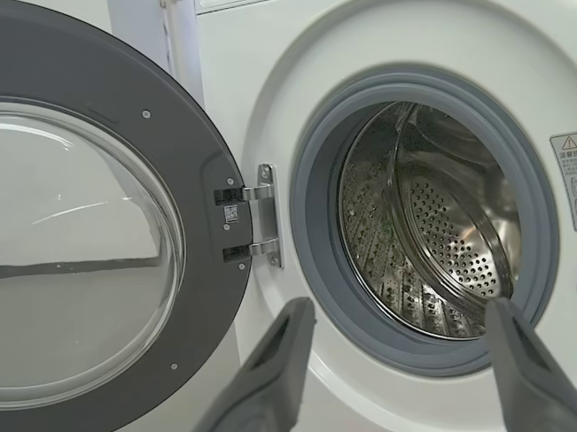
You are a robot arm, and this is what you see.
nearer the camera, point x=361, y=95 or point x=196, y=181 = point x=361, y=95
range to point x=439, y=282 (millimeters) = 796
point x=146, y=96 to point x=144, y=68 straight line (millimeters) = 28
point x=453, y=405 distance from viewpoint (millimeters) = 452
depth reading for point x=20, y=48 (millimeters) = 469
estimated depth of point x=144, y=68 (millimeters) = 515
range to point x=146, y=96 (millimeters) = 519
